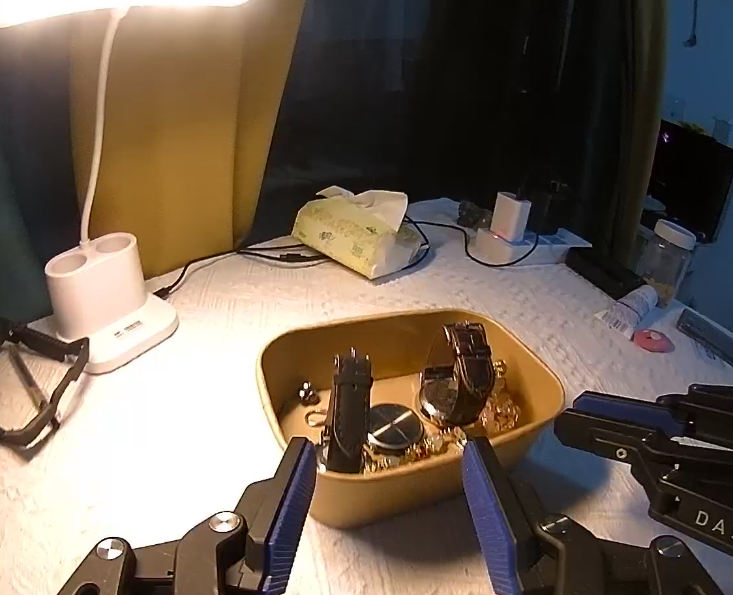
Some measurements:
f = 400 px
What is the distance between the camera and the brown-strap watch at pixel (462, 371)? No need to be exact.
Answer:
21 cm
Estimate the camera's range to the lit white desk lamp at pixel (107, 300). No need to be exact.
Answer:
28 cm
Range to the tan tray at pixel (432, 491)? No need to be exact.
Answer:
18 cm
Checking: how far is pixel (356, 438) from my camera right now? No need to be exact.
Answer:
16 cm
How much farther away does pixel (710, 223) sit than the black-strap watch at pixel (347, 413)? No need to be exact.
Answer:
107 cm
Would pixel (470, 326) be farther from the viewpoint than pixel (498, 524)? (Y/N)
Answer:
Y
